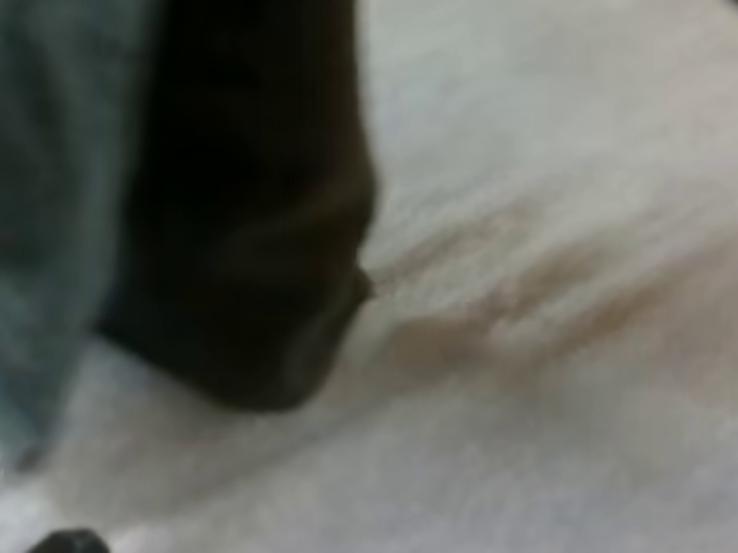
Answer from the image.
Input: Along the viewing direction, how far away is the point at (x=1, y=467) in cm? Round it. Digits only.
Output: 42
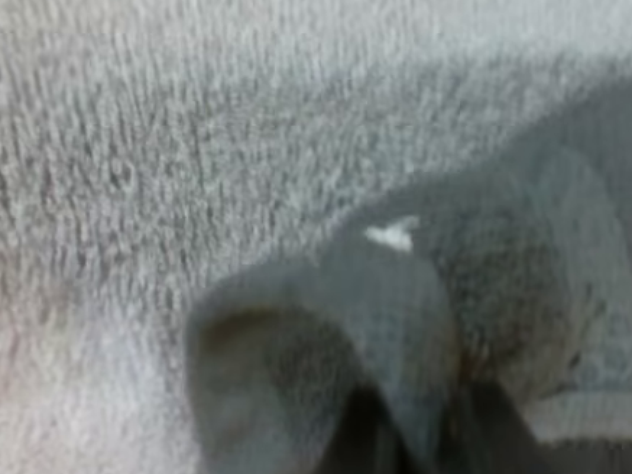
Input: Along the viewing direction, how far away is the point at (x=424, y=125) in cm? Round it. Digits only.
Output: 20
